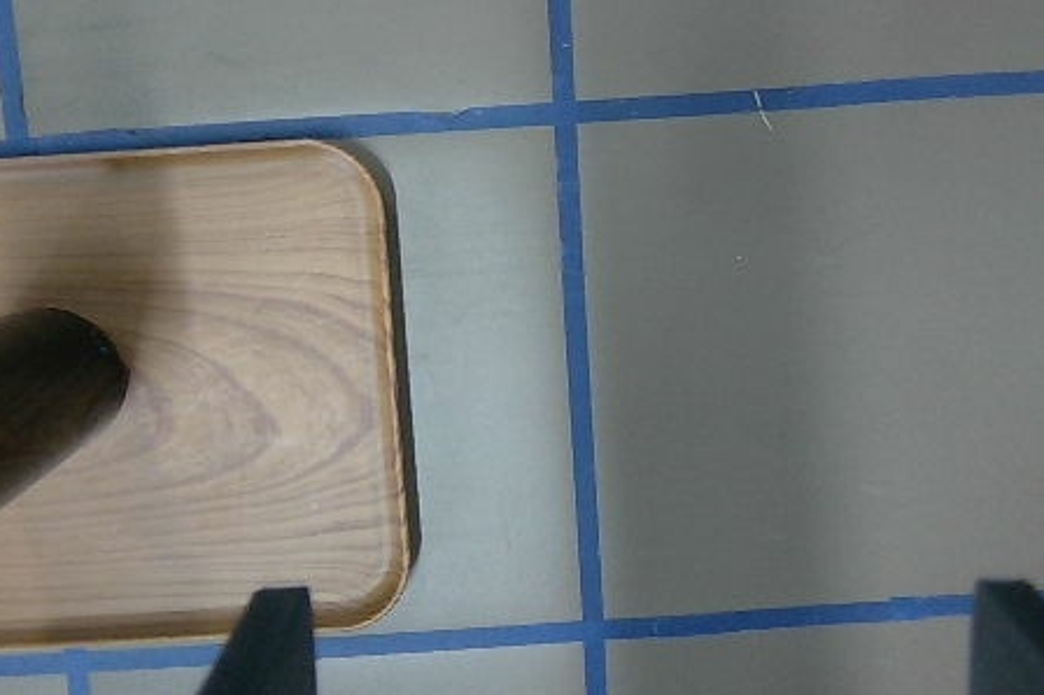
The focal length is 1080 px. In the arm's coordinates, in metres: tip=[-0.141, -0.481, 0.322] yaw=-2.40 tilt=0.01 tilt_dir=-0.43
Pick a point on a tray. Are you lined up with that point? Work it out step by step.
Tray: at (248, 469)
Spot straight below the gripper: (584, 284)
Gap right in the image: about -0.152 m
Gap up in the image: about -0.083 m
Image right, in the arm's axes = (cos(yaw), sin(yaw)) = (cos(-2.40), sin(-2.40)) = (-0.737, -0.675)
Image up, in the arm's axes = (-sin(yaw), cos(yaw)) = (0.675, -0.737)
Move = gap right * image right + gap up * image up = -0.152 * (-0.737, -0.675) + (-0.083) * (0.675, -0.737) = (0.056, 0.164) m
Target = tip + move = (-0.141, -0.481) + (0.056, 0.164) = (-0.085, -0.317) m
Length of the move = sqrt(0.056^2 + 0.164^2) = 0.173 m
Lined up (within 0.02 m)? 0.173 >= 0.02, so no
